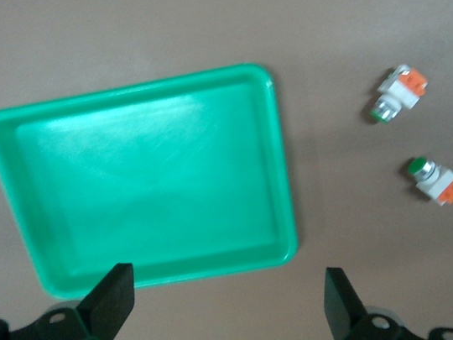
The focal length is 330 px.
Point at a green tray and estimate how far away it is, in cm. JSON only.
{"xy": [158, 175], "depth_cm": 40.8}
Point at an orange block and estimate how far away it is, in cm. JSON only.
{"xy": [413, 81], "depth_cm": 35.9}
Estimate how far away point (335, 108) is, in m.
0.395
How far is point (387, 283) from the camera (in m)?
0.456
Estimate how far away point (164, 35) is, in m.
0.369
